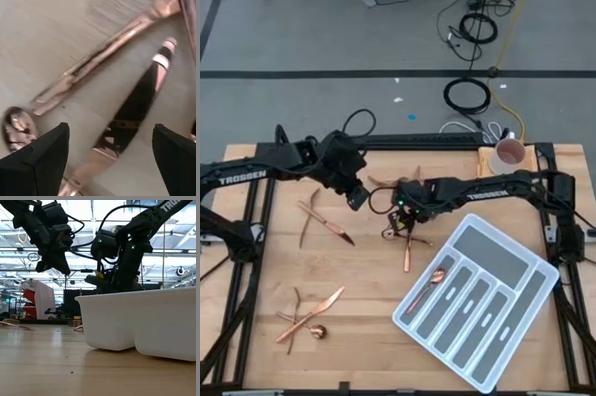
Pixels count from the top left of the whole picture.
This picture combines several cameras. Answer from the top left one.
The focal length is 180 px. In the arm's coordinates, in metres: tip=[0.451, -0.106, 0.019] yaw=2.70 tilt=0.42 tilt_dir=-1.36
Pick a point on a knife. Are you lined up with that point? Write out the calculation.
Knife: at (129, 117)
Spot straight below the gripper: (114, 125)
Gap right in the image ~ 0.010 m
Gap up in the image ~ 0.006 m
Image right, in the arm's axes = (cos(yaw), sin(yaw)) = (cos(2.70), sin(2.70)) = (-0.904, 0.427)
Image up, in the arm's axes = (-sin(yaw), cos(yaw)) = (-0.427, -0.904)
Move = gap right * image right + gap up * image up = 0.010 * (-0.904, 0.427) + 0.006 * (-0.427, -0.904) = (-0.012, -0.001) m
Goal = tip + move = (0.451, -0.106) + (-0.012, -0.001) = (0.439, -0.107) m
Distance to move = sqrt((-0.012)**2 + (-0.001)**2) = 0.012 m
Lined up (within 0.02 m)? 0.012 < 0.02, so yes
